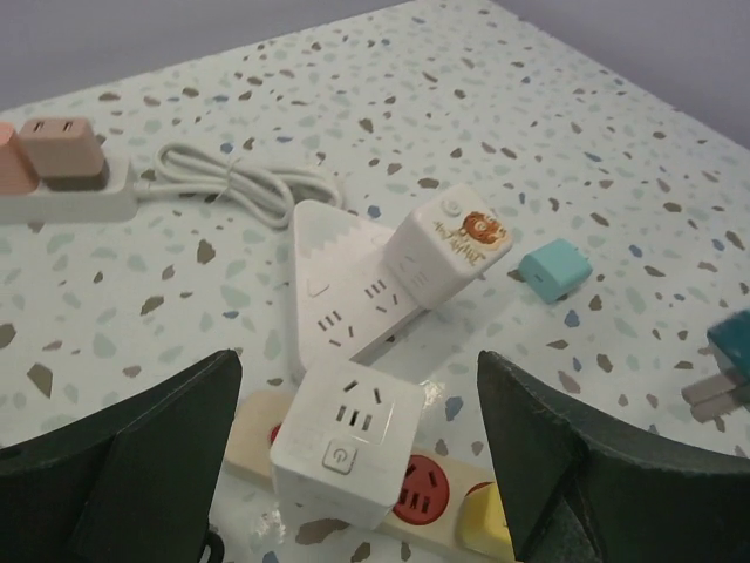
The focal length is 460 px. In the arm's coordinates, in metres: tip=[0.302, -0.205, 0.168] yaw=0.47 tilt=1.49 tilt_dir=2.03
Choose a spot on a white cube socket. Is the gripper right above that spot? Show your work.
White cube socket: pixel (345, 439)
Where the gripper would land: (345, 434)
Offset right in the image ≈ 0.000 m
Offset up in the image ≈ -0.002 m
Image right, in the arm's axes = (cos(yaw), sin(yaw)) = (cos(0.47), sin(0.47)) = (0.892, 0.453)
Image up, in the arm's axes = (-sin(yaw), cos(yaw)) = (-0.453, 0.892)
Move = offset right × image right + offset up × image up = 0.000 × (0.892, 0.453) + (-0.002) × (-0.453, 0.892) = (0.001, -0.002) m
New position = tip + move = (0.302, -0.205) + (0.001, -0.002) = (0.303, -0.207) m
Distance to move = √(0.001² + (-0.002)²) = 0.002 m
Lined up (within 0.02 m)? 0.002 < 0.02, so yes
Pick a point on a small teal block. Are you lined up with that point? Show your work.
Small teal block: pixel (556, 269)
Where the gripper would land: (345, 434)
Offset right in the image ≈ 0.167 m
Offset up in the image ≈ 0.162 m
Image right, in the arm's axes = (cos(yaw), sin(yaw)) = (cos(0.47), sin(0.47)) = (0.892, 0.453)
Image up, in the arm's axes = (-sin(yaw), cos(yaw)) = (-0.453, 0.892)
Move = offset right × image right + offset up × image up = 0.167 × (0.892, 0.453) + 0.162 × (-0.453, 0.892) = (0.076, 0.220) m
New position = tip + move = (0.302, -0.205) + (0.076, 0.220) = (0.378, 0.015) m
Distance to move = √(0.076² + 0.220²) = 0.233 m
Lined up (within 0.02 m)? 0.233 ≥ 0.02, so no
